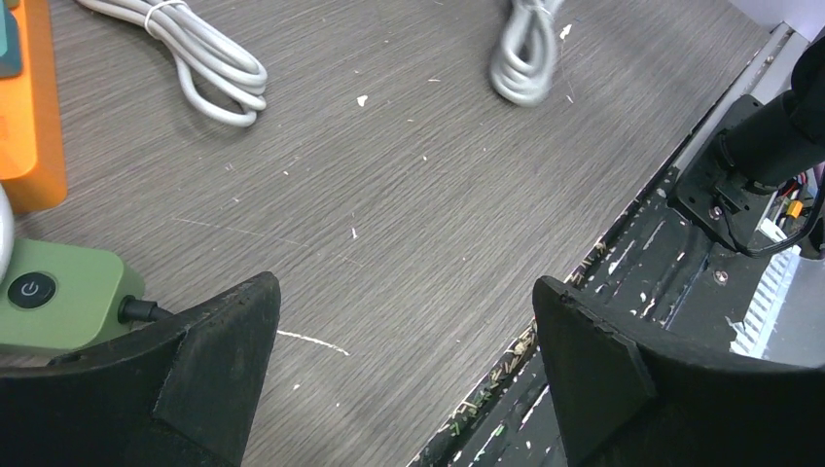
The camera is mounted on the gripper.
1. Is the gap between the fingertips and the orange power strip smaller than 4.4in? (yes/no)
no
